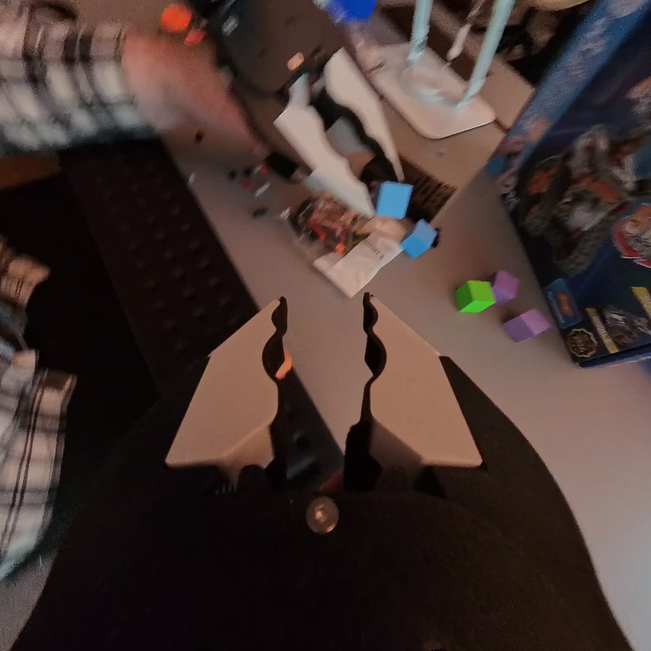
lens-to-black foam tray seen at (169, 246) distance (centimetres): 25.0
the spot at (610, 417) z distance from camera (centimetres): 27.9
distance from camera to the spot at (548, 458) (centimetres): 25.2
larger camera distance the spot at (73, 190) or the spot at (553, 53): spot at (553, 53)
